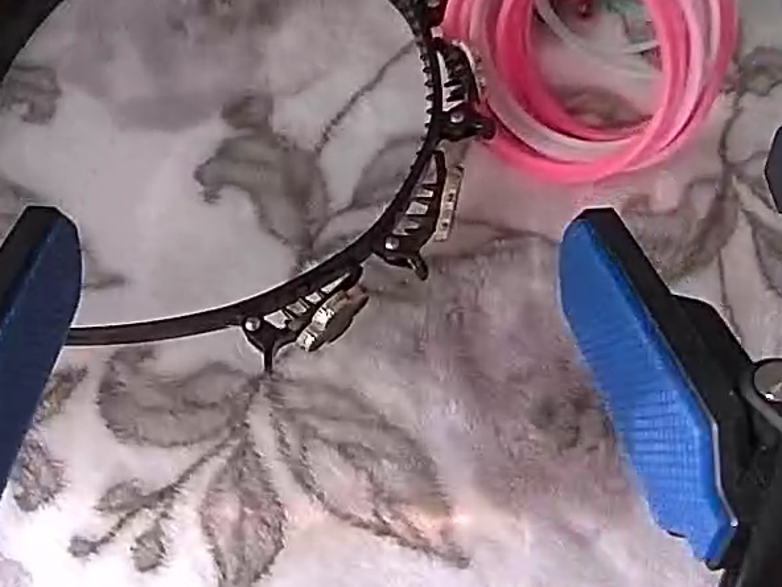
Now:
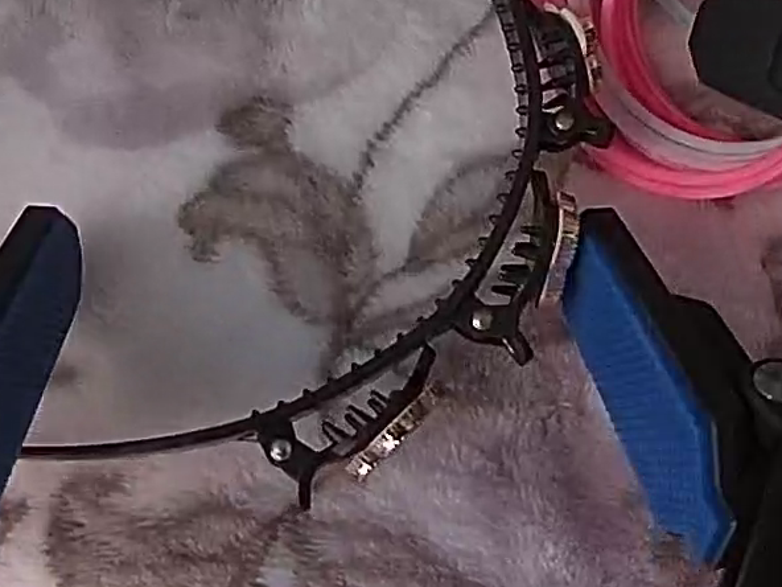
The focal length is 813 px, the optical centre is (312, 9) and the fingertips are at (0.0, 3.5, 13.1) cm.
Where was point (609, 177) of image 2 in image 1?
[499, 159]
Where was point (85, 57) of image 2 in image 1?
[128, 69]
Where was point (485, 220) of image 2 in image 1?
[400, 180]
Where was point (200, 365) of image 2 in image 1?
[206, 272]
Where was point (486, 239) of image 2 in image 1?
[397, 194]
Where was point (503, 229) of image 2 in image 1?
[410, 187]
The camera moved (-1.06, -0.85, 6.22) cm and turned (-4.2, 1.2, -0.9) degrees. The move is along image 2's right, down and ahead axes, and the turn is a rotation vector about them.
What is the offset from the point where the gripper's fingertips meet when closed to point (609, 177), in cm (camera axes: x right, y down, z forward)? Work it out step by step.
Match in image 1: (499, 159)
Lens distortion: large, but it mostly cancels out here
Without the rotation = (499, 159) rotated by (4.2, -1.2, 0.9) degrees = (477, 100)
Shift in x = 477 - 609 = -132 px
Pixels from centre = 477 - 312 = 165 px
Depth = (focal length * move right - pixels from centre * move ahead) / shift = (813 * (-1.06) - 165 * 6.22) / (-132) = (-861.78 - 1026.3) / (-132) = -1888.08 / (-132) = 14.3 cm
Right of the camera ≈ 5.6 cm
Down from the camera ≈ 3.1 cm
Offset = (right, down, depth) - fingertips = (5.6, 3.1, 14.3) - (0.0, 3.5, 13.1) = (5.6, -0.4, 1.2) cm
If I closed now, would that point be between the fingertips? no
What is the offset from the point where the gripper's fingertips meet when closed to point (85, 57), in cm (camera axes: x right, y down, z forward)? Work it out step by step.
Match in image 1: (128, 69)
Lens distortion: small
Without the rotation = (128, 69) rotated by (4.2, -1.2, 0.9) degrees = (110, 6)
Shift in y = 6 - 57 = -51 px
Pixels from centre = 6 - 9 = -3 px
Depth = (focal length * move down - pixels from centre * move ahead) / shift = (813 * (-0.85) - (-3) * 6.22) / (-51) = (-691.05 - (-18.66)) / (-51) = -672.39 / (-51) = 13.2 cm
Right of the camera = (x - centre x) * depth / focal length = (85 - 312) * 13.2 / 813 = -3.7 cm
Down from the camera = (y - centre y) * depth / focal length = (57 - 9) * 13.2 / 813 = 0.8 cm
Offset = (right, down, depth) - fingertips = (-3.7, 0.8, 13.2) - (0.0, 3.5, 13.1) = (-3.7, -2.7, 0.1) cm
If I closed now, would that point be between the fingertips? no
